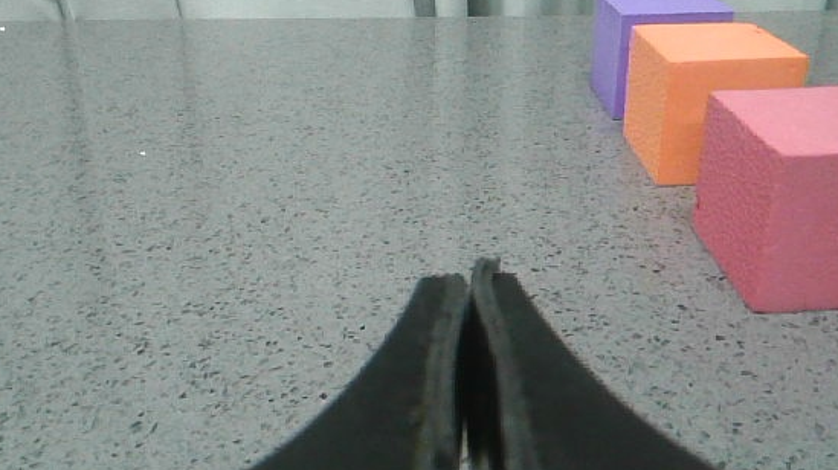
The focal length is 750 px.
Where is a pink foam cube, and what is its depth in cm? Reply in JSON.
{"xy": [821, 191], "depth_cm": 23.5}
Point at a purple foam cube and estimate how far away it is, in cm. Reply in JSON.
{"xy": [622, 8], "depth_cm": 41.0}
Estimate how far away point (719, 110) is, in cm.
27.5
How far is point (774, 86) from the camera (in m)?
0.326
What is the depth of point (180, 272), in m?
0.281
